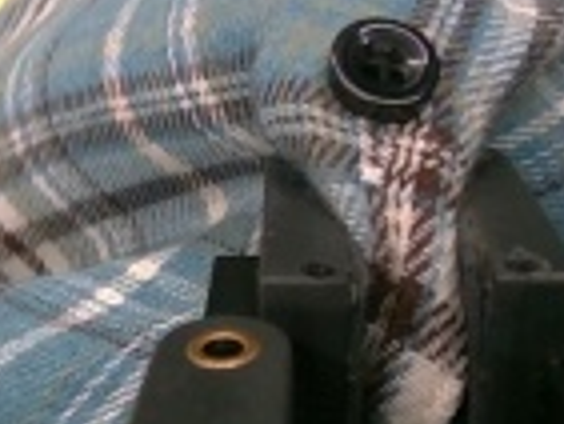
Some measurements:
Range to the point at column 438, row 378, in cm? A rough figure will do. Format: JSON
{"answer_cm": 8}
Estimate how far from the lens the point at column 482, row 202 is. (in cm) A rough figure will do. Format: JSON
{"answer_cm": 9}
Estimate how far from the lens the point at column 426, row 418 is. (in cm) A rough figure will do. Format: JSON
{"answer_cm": 8}
